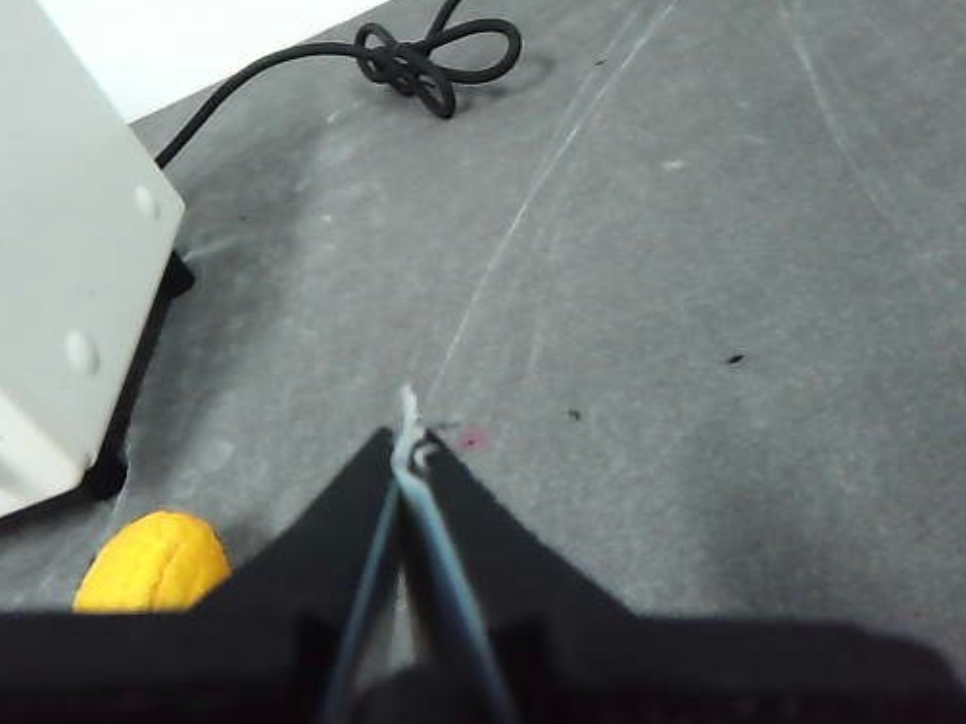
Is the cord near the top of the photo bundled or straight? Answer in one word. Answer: Bundled
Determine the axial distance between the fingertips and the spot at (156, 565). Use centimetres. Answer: 9.7cm
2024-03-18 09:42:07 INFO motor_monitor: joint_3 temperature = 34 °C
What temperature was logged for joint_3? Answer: The logged temperature for joint_3 was 34 °C.
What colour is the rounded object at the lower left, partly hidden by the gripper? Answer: Bright yellow
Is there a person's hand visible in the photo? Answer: No, there is no hand in view.
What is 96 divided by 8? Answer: 96 divided by 8 is 12.
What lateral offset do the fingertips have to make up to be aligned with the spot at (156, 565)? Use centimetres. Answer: 7.5cm left
